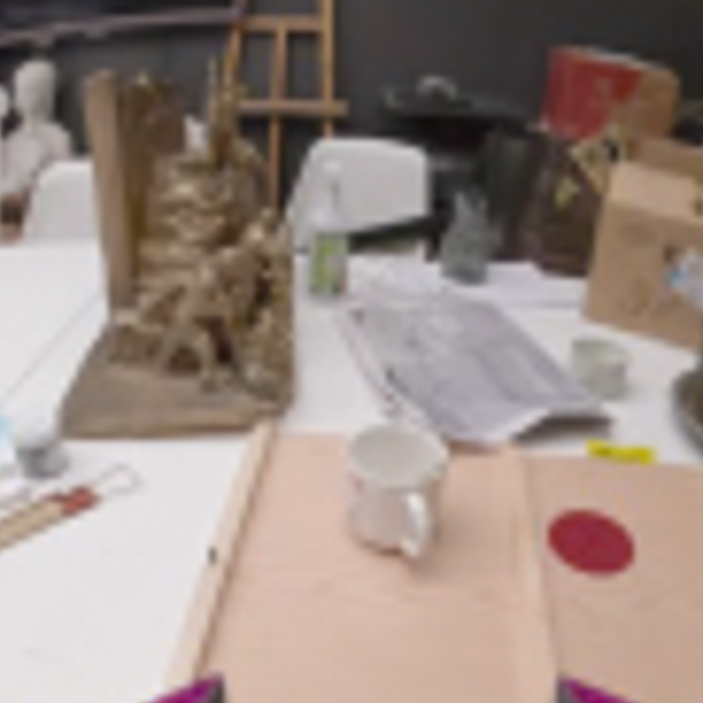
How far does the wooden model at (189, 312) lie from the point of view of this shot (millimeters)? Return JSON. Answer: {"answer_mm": 751}
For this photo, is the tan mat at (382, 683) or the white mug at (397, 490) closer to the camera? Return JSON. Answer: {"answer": "tan mat"}
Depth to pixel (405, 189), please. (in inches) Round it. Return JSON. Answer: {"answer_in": 77}
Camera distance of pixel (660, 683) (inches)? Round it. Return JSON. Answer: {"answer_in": 18}
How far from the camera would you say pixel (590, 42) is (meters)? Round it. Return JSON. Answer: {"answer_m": 2.37}
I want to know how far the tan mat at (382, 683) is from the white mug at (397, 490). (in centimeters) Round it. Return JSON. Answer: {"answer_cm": 16}
